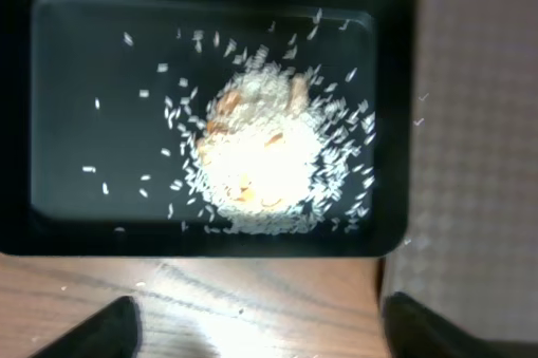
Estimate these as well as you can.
Prompt: Is the gripper going to be short of the black tray at (3,127) even after moving 300 millimeters in the direction it points?
Response: nope

Prompt: Compute the distance between the fingertips and the rice scraps at (261,158). [mm]
Response: approximately 155 millimeters

Prompt: how far to strafe and how far to raise or lower to aim at the black tray at (3,127)
[mm]
Response: left 161 millimeters, then up 14 millimeters

